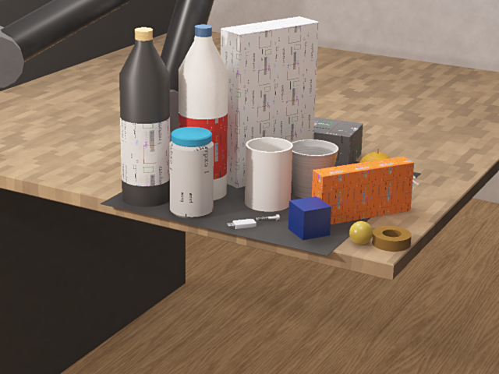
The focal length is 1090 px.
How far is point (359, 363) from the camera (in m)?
3.156
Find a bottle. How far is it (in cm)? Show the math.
Position in the image: (206, 99)
Opposite edges: (178, 112), (227, 112)
Size in the image = 227 - 178 = 49 px
Actual size ~ 8.6 cm
Depth = focal length * actual size / size in the image = 1090 * 8.6 / 49 = 191.3 cm
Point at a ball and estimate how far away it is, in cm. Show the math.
Position in the image: (361, 233)
Opposite edges: (353, 224), (369, 240)
Size in the image = sqrt((369 - 353)**2 + (240 - 224)**2) = 23 px
Actual size ~ 3.7 cm
Depth = focal length * actual size / size in the image = 1090 * 3.7 / 23 = 175.3 cm
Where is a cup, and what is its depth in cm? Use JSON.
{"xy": [309, 162], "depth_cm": 195.3}
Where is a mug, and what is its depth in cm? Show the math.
Position in the image: (268, 174)
Opposite edges: (267, 211), (269, 137)
Size in the image = sqrt((269 - 267)**2 + (211 - 137)**2) = 74 px
Actual size ~ 13.9 cm
Depth = focal length * actual size / size in the image = 1090 * 13.9 / 74 = 204.7 cm
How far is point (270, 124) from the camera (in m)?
2.039
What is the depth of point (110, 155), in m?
2.200
